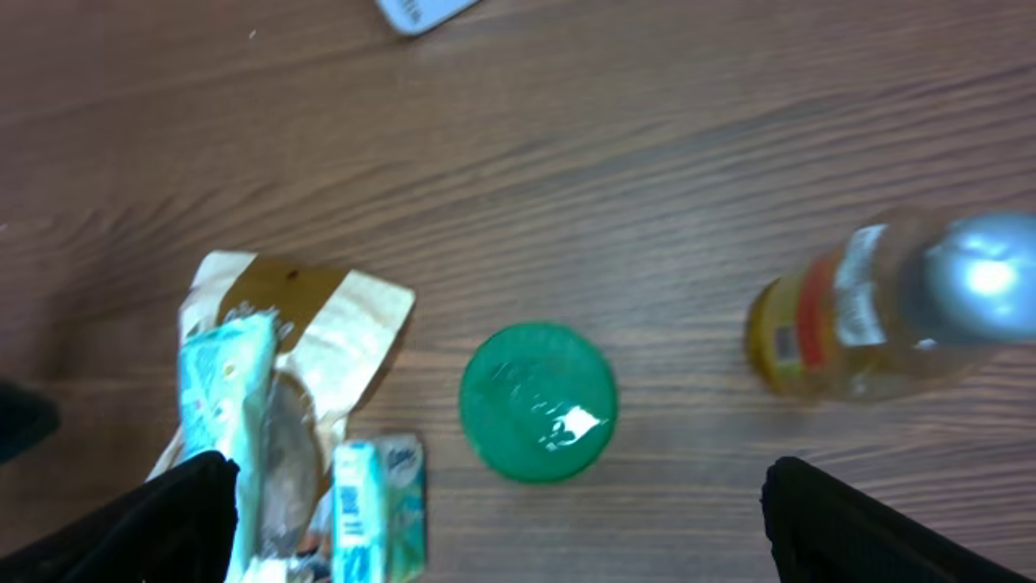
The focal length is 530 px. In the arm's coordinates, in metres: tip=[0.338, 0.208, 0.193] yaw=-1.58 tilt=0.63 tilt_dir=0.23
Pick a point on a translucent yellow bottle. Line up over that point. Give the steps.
Translucent yellow bottle: at (897, 313)
Spot straight below the gripper: (563, 432)
Gap right in the image ≈ 0.095 m
Gap up in the image ≈ 0.037 m
Image right, in the arm's axes = (cos(yaw), sin(yaw)) = (cos(-1.58), sin(-1.58)) = (-0.009, -1.000)
Image up, in the arm's axes = (-sin(yaw), cos(yaw)) = (1.000, -0.009)
Move = gap right * image right + gap up * image up = 0.095 * (-0.009, -1.000) + 0.037 * (1.000, -0.009) = (0.036, -0.095) m
New position = tip + move = (0.338, 0.208) + (0.036, -0.095) = (0.374, 0.113) m
Distance to move = sqrt(0.036^2 + (-0.095)^2) = 0.102 m
Lined up before the move (within 0.02 m)? 0.102 >= 0.02, so no
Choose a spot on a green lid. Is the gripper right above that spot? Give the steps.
Green lid: at (538, 386)
Spot straight below the gripper: (563, 432)
Gap right in the image ≈ -0.010 m
Gap up in the image ≈ 0.018 m
Image right, in the arm's axes = (cos(yaw), sin(yaw)) = (cos(-1.58), sin(-1.58)) = (-0.009, -1.000)
Image up, in the arm's axes = (-sin(yaw), cos(yaw)) = (1.000, -0.009)
Move = gap right * image right + gap up * image up = -0.010 * (-0.009, -1.000) + 0.018 * (1.000, -0.009) = (0.018, 0.010) m
New position = tip + move = (0.338, 0.208) + (0.018, 0.010) = (0.356, 0.218) m
Distance to move = sqrt(0.018^2 + 0.010^2) = 0.021 m
Lined up (within 0.02 m)? 0.021 >= 0.02, so no
